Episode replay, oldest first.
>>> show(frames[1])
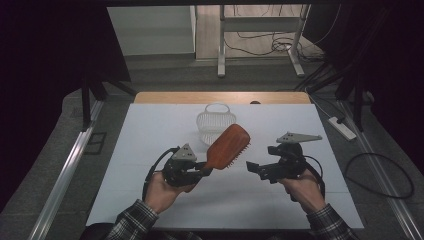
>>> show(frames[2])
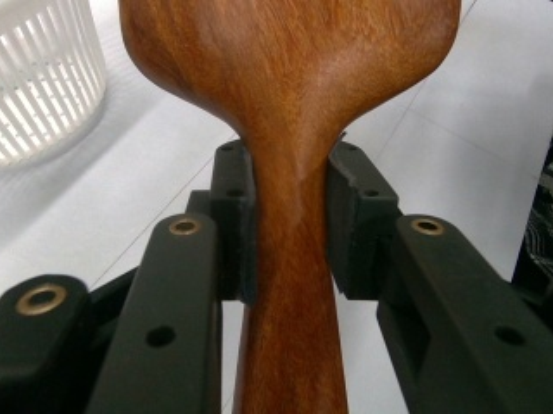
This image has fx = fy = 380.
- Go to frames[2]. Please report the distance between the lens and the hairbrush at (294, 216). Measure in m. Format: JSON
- {"value_m": 0.092}
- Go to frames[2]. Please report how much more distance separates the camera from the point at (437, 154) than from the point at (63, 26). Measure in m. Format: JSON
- {"value_m": 0.092}
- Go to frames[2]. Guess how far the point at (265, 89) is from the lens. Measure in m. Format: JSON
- {"value_m": 0.088}
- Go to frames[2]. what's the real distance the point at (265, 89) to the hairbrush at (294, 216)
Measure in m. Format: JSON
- {"value_m": 0.031}
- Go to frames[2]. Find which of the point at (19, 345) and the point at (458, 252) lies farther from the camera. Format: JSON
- {"value": "point at (458, 252)"}
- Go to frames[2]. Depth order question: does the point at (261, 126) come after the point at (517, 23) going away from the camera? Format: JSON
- {"value": false}
